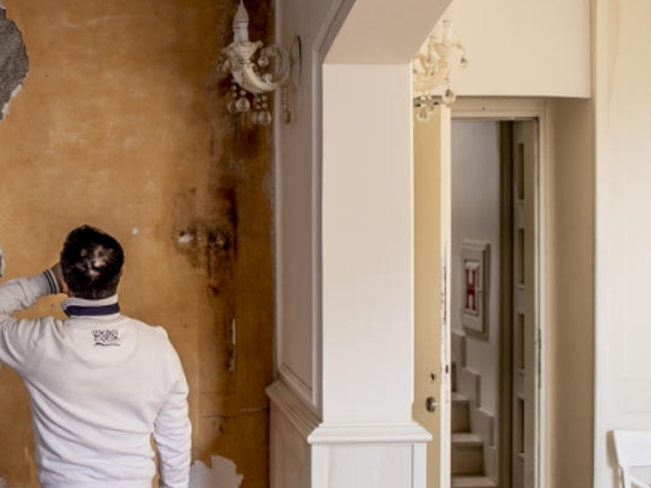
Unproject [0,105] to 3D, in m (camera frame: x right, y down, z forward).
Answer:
(-1.21, -0.52, 4.09)

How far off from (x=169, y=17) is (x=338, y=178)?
3.66 feet

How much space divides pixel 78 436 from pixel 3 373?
1.09m

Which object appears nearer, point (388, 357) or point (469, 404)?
point (388, 357)

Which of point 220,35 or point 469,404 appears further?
point 469,404

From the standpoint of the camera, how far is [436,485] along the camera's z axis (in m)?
4.30

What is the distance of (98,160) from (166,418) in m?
1.25

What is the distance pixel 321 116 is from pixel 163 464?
118 cm

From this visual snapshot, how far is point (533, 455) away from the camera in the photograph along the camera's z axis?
496 centimetres

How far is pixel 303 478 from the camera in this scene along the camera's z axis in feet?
12.1

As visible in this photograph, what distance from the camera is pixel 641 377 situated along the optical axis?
15.1 ft

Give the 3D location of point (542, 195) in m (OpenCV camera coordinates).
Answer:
(0.90, -0.21, 4.88)

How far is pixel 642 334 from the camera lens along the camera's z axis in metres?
4.61

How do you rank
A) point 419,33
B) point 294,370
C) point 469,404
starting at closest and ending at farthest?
1. point 419,33
2. point 294,370
3. point 469,404

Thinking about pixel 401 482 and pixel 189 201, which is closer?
pixel 401 482

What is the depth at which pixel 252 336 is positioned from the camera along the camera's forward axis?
430 centimetres

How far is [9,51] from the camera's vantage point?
4.08m

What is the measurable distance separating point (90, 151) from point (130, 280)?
510mm

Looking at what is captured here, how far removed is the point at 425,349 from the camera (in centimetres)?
426

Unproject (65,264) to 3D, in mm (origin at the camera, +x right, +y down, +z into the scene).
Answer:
(-731, 58, 3107)

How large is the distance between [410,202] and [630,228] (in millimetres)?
1326

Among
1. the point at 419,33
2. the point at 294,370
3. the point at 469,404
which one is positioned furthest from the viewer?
the point at 469,404

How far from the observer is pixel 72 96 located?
4140 millimetres
